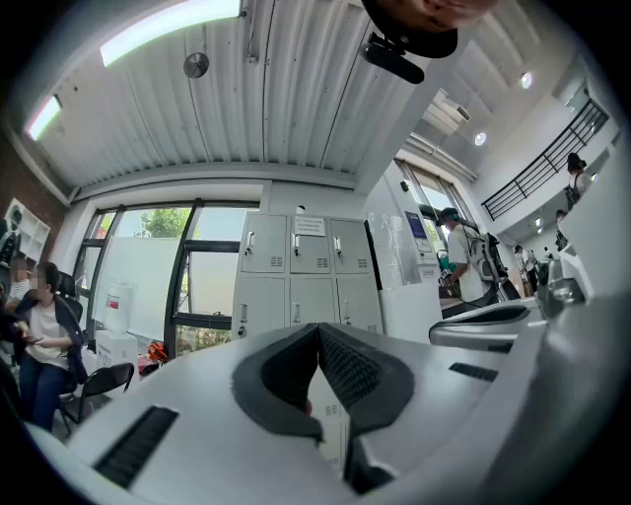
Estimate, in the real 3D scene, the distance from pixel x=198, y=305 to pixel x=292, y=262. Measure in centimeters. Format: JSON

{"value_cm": 133.2}

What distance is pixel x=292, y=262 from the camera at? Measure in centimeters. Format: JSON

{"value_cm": 89.3}

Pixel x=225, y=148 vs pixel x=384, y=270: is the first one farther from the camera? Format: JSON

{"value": true}

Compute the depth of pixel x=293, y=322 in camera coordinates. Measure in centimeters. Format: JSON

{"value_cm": 76.4}

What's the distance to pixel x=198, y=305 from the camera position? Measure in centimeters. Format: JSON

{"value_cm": 133.6}

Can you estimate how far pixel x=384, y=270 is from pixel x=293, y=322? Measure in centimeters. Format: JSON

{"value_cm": 72.4}

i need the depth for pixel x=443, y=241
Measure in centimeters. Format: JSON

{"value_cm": 227.2}

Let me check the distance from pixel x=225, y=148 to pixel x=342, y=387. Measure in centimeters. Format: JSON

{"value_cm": 207.3}

